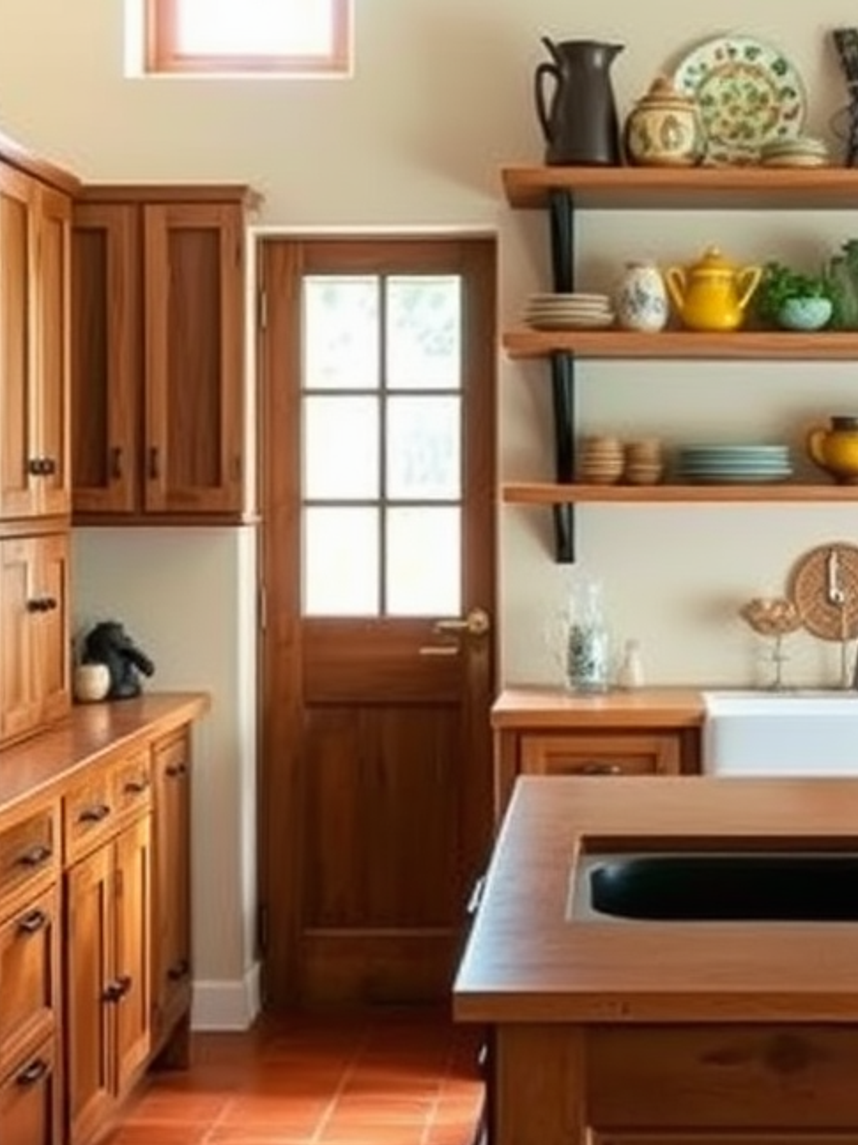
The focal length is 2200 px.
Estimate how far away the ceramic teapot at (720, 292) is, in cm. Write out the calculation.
Edge pixels: (667, 281), (760, 281)
Physical span ≈ 22.2 cm
Span in pixels = 760 - 667 = 93 px
Depth = focal length × physical span / span in pixels = 2200 × 22.2 / 93 = 525.2 cm
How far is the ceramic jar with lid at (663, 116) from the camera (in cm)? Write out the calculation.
Edge pixels: (661, 75), (661, 169)
Physical span ≈ 22.3 cm
Span in pixels = 169 - 75 = 94 px
Depth = focal length × physical span / span in pixels = 2200 × 22.3 / 94 = 521.9 cm
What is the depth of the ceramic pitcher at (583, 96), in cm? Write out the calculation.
Edge pixels: (578, 39), (578, 168)
Physical span ≈ 30.9 cm
Span in pixels = 168 - 39 = 129 px
Depth = focal length × physical span / span in pixels = 2200 × 30.9 / 129 = 527.0 cm
